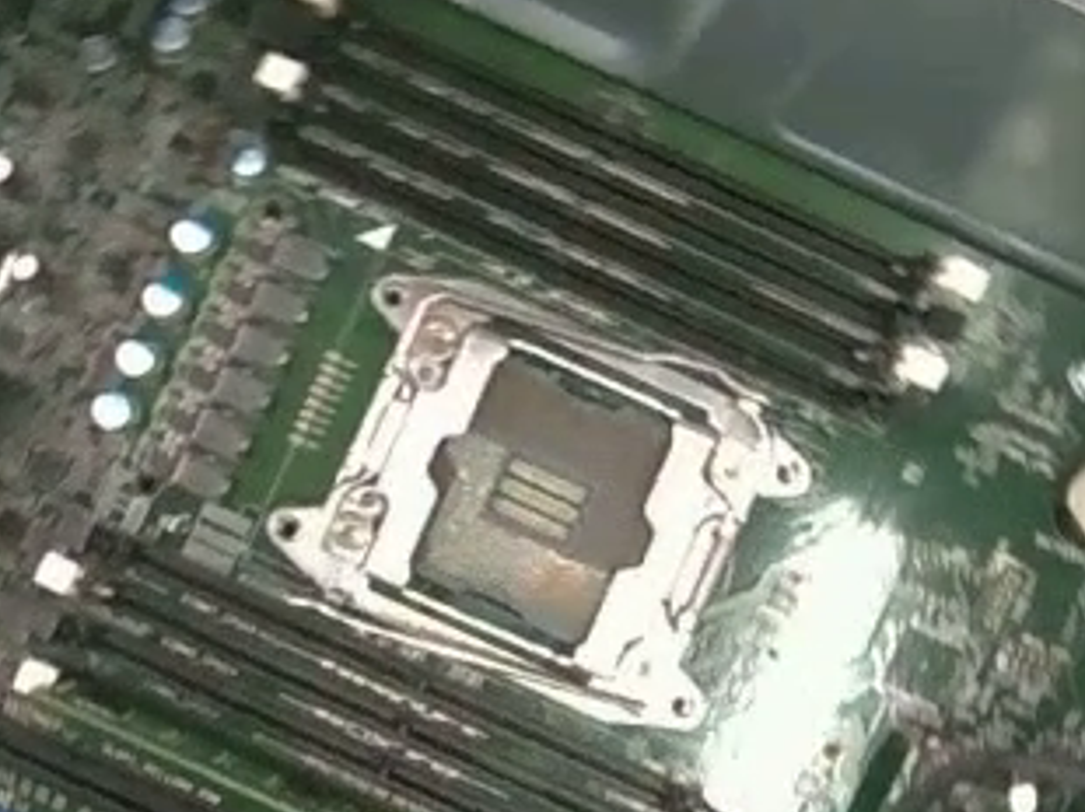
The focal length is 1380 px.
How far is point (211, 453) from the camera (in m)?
0.30
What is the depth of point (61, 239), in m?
0.30
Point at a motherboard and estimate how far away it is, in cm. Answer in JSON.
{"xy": [407, 495], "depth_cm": 29.7}
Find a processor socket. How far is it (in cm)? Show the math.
Position in the image: (547, 488)
Opposite edges: (362, 427), (719, 570)
Size in pixels = sqrt((719 - 362)^2 + (570 - 427)^2) = 385 px
True size: about 8.4 cm
Depth = focal length * true size / size in pixels = 1380 * 8.4 / 385 = 30.1 cm
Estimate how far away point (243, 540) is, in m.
0.30
